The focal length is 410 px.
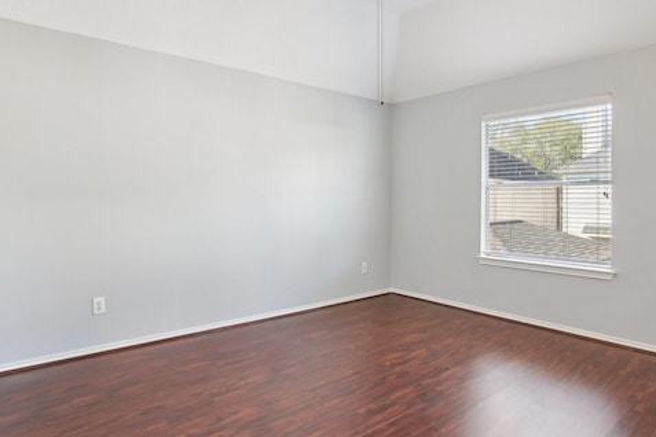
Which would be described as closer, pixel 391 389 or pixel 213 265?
pixel 391 389

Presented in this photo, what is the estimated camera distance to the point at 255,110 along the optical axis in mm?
3911

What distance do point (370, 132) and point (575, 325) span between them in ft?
9.52

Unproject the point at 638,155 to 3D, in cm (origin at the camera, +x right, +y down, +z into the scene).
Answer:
(246, -50, 319)

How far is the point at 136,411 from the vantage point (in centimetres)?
234

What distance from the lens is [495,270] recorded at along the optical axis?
164 inches

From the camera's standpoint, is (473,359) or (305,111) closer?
(473,359)

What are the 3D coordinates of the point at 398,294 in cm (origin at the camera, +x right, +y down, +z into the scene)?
(88, 95, 511)

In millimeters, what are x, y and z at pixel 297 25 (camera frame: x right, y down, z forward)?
(-274, -1757, 3633)

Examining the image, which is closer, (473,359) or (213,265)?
(473,359)

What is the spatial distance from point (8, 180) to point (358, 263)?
11.1 feet

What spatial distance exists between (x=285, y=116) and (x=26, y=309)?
268 centimetres

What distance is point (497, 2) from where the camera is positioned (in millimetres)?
3342

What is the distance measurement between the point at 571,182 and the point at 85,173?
13.3 ft

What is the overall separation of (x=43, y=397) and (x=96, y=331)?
71 cm

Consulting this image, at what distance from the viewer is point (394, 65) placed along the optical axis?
4.59 meters

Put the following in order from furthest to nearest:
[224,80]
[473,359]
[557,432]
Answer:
[224,80] > [473,359] > [557,432]

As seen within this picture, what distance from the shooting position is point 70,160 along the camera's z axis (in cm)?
298

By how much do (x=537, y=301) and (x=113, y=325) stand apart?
370cm

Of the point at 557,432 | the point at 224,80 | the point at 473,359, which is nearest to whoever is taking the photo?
the point at 557,432

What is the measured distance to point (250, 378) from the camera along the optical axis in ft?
9.08

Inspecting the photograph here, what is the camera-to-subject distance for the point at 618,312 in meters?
3.35

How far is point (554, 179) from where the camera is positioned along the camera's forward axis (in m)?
3.78
